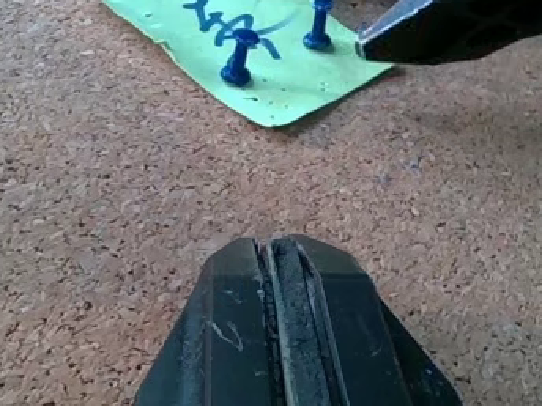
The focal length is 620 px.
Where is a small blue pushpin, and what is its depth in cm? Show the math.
Location: (237, 74)
Edges: (232, 84), (247, 29)
Apparent span = √((247 - 232)² + (84 - 29)²) = 57 px
True span ≈ 1.4 cm
Distance = focal length · true span / apparent span = 620 · 1.4 / 57 = 15.2 cm
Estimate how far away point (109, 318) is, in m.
0.104
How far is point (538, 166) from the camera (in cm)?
14.8
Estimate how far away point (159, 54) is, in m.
0.157
